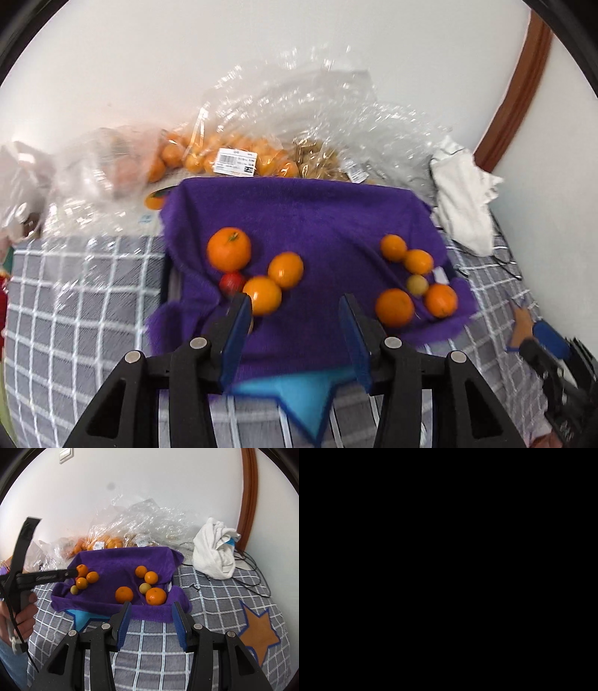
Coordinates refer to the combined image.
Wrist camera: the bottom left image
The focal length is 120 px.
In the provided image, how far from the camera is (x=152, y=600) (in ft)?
0.730

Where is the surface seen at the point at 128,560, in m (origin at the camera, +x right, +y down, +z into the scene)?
(-0.074, -0.048, 0.360)

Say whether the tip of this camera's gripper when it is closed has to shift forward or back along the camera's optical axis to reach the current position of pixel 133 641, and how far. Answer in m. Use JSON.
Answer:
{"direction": "forward", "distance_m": 0.063}

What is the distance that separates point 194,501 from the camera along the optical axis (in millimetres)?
378

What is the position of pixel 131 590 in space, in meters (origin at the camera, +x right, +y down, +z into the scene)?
(-0.049, 0.036, 0.274)

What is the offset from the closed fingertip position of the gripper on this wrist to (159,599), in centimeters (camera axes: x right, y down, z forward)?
(1.4, 1.0, 9.2)

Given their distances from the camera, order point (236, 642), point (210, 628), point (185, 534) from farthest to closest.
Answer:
point (185, 534) → point (210, 628) → point (236, 642)

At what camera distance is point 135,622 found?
221 millimetres

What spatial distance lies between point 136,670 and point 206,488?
23.74 inches

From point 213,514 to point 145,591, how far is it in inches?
17.44

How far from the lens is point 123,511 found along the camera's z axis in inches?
15.77

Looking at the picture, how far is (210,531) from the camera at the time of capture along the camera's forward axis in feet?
0.944

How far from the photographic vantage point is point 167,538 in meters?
0.403

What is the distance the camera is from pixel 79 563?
0.354 metres

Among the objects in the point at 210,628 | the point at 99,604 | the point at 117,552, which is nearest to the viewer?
the point at 210,628

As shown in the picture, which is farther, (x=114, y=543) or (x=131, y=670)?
(x=114, y=543)

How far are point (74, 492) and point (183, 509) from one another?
0.495m

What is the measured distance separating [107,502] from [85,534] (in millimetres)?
199

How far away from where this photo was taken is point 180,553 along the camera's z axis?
0.337 meters

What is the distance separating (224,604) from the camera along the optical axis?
22.6 centimetres

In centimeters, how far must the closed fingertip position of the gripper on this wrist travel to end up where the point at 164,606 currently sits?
8.1

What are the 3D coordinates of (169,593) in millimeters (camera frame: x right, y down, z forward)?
(37, 38, 237)

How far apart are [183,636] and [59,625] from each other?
0.301 meters

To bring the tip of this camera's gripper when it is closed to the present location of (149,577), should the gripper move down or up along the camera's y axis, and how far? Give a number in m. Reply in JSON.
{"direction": "up", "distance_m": 0.032}

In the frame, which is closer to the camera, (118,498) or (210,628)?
(210,628)
